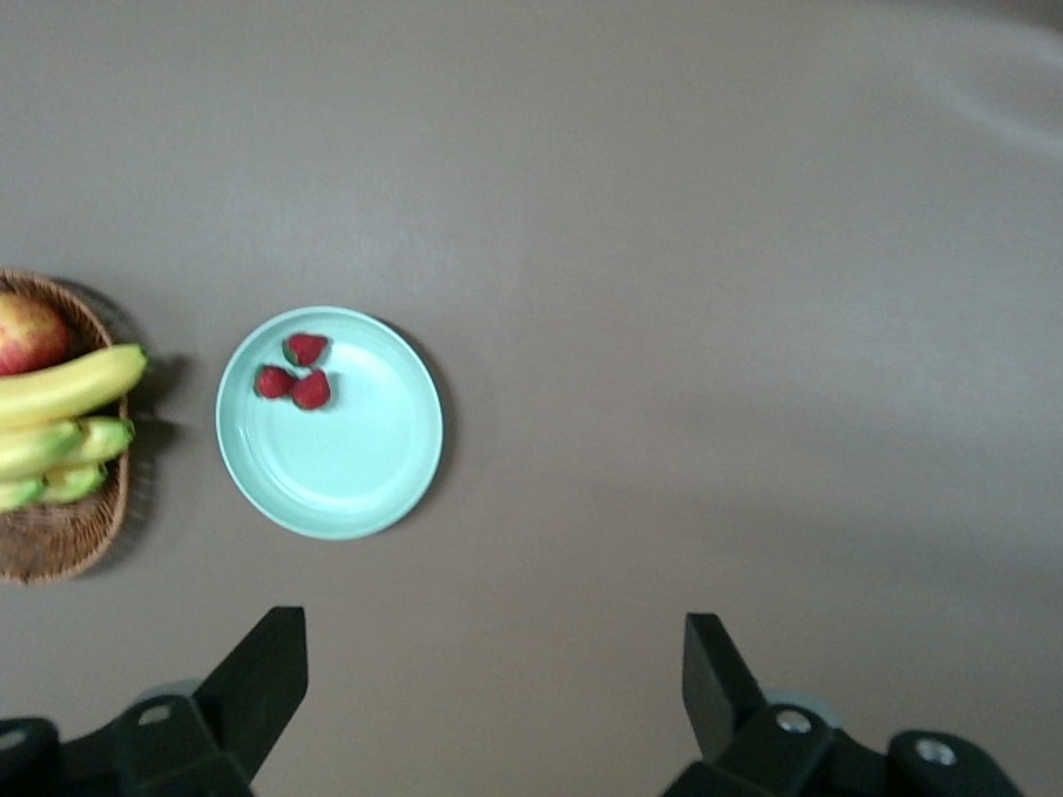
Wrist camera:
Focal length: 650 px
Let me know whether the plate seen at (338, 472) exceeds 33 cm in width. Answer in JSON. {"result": false}
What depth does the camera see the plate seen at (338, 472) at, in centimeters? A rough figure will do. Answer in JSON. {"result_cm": 57}
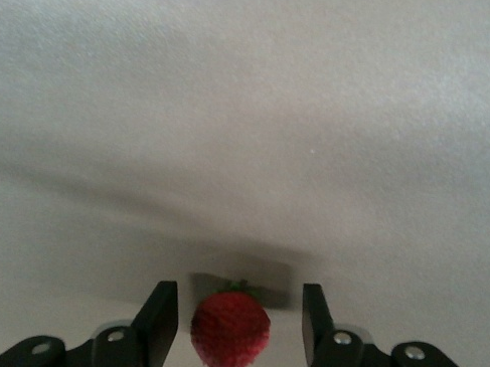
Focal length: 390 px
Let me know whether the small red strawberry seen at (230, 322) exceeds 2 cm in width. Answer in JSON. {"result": true}
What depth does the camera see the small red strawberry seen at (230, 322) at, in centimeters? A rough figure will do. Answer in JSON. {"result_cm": 15}
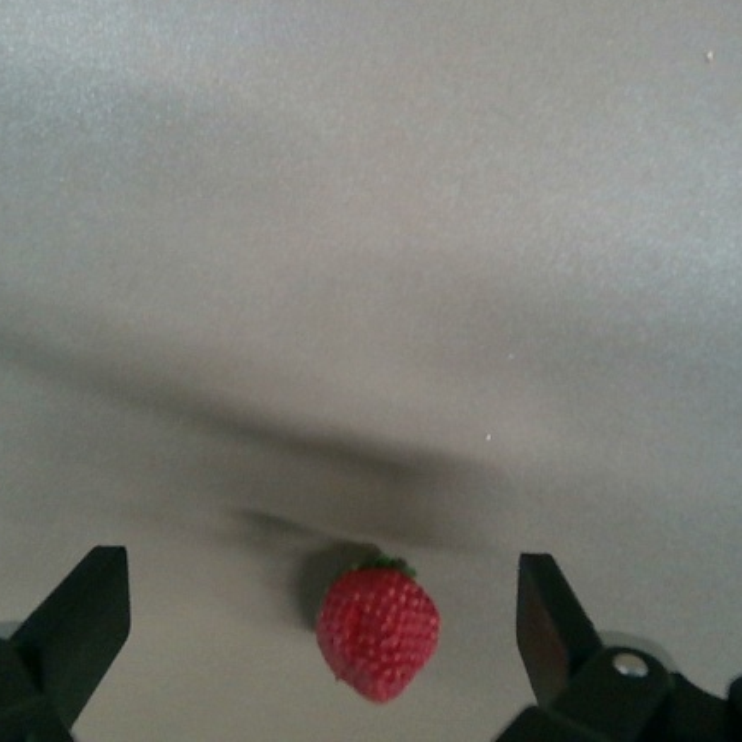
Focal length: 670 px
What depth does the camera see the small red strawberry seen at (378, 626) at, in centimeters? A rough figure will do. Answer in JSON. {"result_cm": 17}
